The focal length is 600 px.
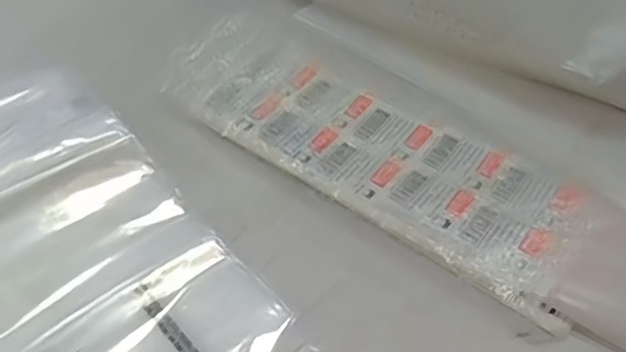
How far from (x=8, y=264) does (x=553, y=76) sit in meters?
0.413

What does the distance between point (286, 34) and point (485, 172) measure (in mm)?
239

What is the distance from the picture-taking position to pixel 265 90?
1.652 feet

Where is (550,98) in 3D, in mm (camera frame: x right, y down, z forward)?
(196, -63, 489)

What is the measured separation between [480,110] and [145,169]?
265 mm

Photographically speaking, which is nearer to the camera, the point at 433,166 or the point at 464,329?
the point at 464,329

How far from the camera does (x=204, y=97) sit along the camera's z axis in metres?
0.491

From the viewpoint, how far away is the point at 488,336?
372 millimetres

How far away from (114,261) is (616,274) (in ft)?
1.075

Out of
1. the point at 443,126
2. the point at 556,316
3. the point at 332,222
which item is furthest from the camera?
the point at 443,126

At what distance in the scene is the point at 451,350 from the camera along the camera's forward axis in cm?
37.5

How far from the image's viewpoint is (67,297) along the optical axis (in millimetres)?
379

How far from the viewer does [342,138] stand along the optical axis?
47.3 cm

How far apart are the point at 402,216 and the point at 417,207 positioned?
0.041 ft

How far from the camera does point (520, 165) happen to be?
44.4 centimetres

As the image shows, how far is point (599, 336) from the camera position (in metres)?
0.356

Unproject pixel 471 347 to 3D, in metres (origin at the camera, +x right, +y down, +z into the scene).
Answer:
(0.101, 0.110, 0.372)

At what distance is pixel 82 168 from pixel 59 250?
5.9 cm

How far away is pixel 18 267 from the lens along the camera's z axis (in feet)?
1.265

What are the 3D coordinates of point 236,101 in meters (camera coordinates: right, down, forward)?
(-0.060, -0.059, 0.492)

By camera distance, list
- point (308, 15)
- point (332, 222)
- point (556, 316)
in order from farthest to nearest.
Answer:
point (308, 15)
point (332, 222)
point (556, 316)

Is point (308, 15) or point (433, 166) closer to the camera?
point (433, 166)

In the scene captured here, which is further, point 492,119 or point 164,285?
point 492,119
